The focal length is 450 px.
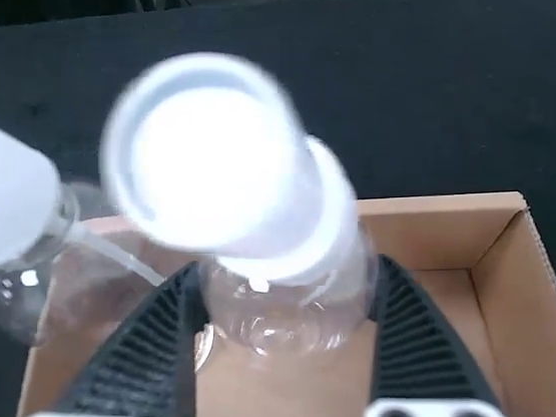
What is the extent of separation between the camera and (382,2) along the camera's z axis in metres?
0.251

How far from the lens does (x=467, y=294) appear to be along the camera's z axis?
175 mm

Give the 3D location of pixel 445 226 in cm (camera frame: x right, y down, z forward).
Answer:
(5.5, 0.6, 14.9)

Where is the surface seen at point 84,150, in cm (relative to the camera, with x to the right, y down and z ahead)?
(-9.4, -2.8, 22.5)

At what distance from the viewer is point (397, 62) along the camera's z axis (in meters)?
0.231

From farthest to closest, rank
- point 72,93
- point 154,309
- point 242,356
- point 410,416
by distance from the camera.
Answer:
point 72,93, point 242,356, point 154,309, point 410,416

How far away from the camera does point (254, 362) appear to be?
0.565 ft

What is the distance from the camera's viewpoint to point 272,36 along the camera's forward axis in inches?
9.67

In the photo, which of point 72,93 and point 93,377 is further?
point 72,93

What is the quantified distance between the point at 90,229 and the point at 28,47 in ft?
0.705

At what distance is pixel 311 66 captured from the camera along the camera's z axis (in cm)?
23.4

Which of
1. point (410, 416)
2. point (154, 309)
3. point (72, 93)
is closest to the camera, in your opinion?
point (410, 416)

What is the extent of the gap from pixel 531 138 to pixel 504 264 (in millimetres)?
82

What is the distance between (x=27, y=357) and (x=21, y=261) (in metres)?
0.123

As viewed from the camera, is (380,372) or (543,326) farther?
(543,326)

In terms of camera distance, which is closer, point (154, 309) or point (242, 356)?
point (154, 309)

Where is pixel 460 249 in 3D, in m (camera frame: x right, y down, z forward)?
(0.066, 0.015, 0.164)

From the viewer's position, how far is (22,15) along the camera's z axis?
0.485 meters

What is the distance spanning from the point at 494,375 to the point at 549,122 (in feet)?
0.394

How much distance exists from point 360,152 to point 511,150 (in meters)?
0.067

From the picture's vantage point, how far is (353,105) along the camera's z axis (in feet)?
0.728

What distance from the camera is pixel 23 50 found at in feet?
0.845

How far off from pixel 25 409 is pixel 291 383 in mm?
86
